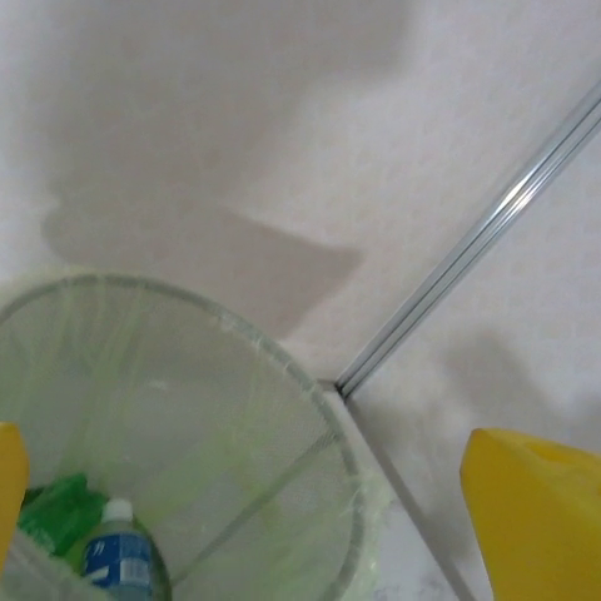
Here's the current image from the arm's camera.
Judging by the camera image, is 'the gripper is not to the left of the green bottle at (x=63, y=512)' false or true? True.
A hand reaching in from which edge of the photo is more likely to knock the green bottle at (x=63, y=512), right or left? Left.
